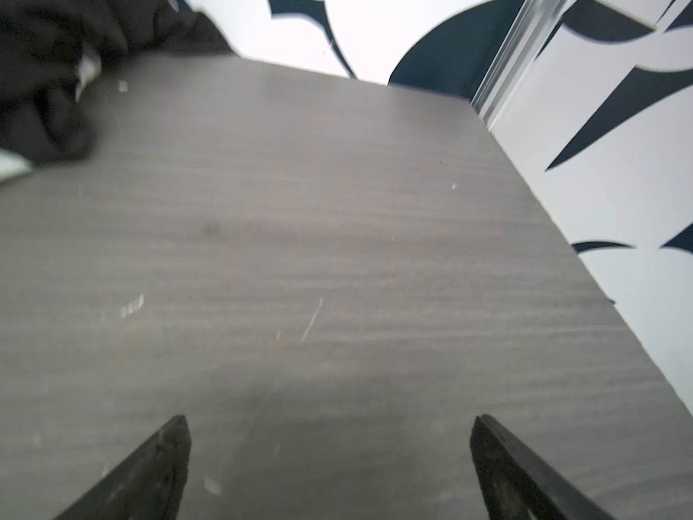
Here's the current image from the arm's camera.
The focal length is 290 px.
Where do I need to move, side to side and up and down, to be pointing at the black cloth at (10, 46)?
Left 19.5 cm / up 11.7 cm.
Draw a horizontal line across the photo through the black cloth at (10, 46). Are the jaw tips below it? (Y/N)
Y.
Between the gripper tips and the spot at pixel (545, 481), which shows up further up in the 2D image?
The gripper tips.
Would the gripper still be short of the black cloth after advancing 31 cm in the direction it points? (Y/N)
N.
